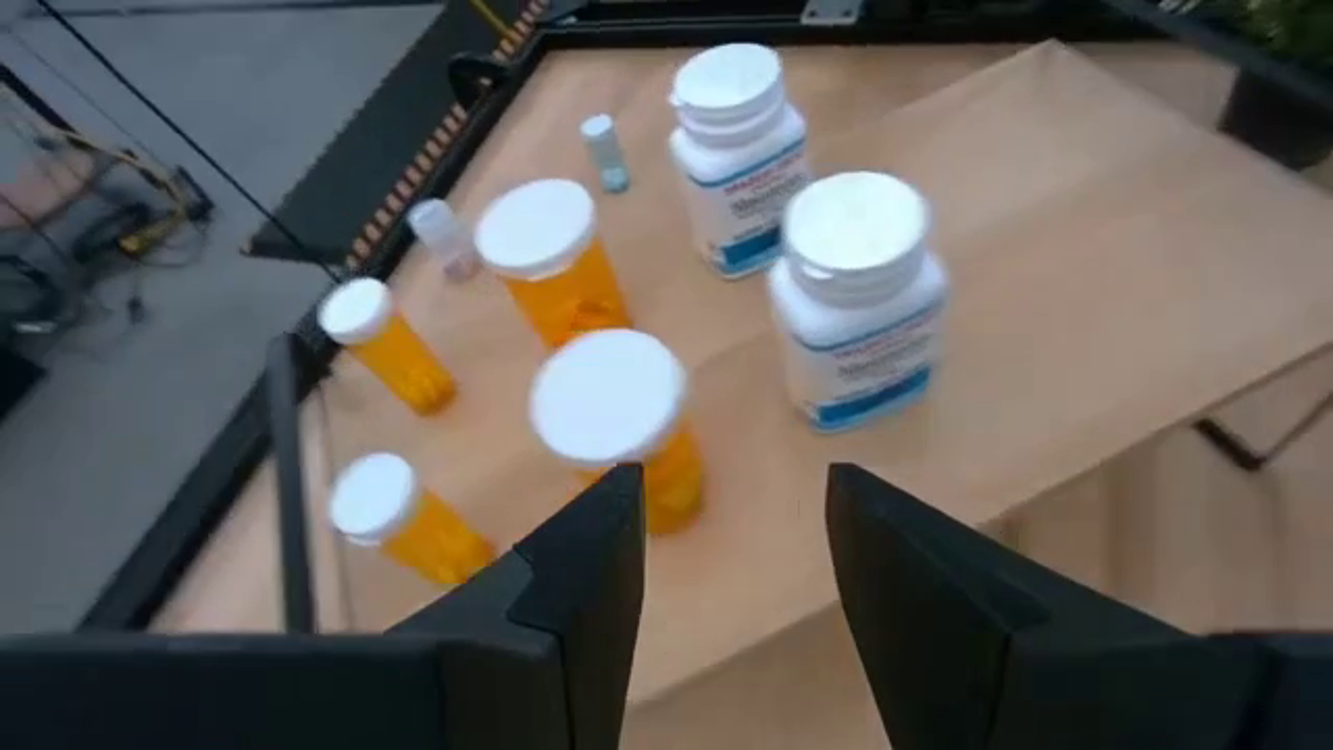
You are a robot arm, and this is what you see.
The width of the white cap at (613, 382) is 1.7 inches.
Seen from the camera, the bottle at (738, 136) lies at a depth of 9.4 inches.
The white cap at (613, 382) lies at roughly 7.6 inches from the camera.
